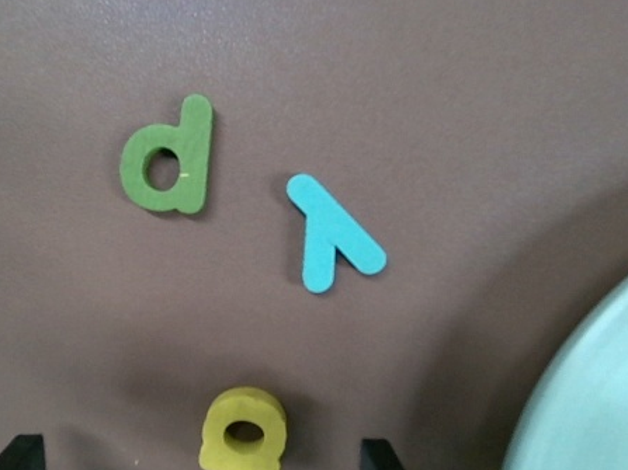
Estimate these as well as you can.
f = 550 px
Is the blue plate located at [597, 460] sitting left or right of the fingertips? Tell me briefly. From the hand's current position, the blue plate located at [597, 460] is to the right.
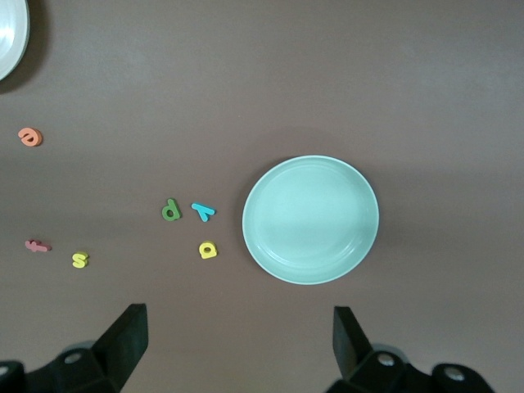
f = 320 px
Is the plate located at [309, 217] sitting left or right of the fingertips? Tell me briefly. From the hand's current position, the plate located at [309, 217] is to the right.
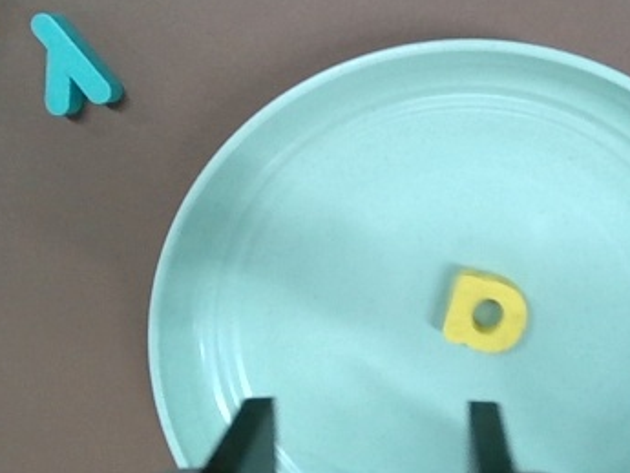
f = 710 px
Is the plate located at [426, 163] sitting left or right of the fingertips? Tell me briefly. From the hand's current position, the plate located at [426, 163] is to the right.
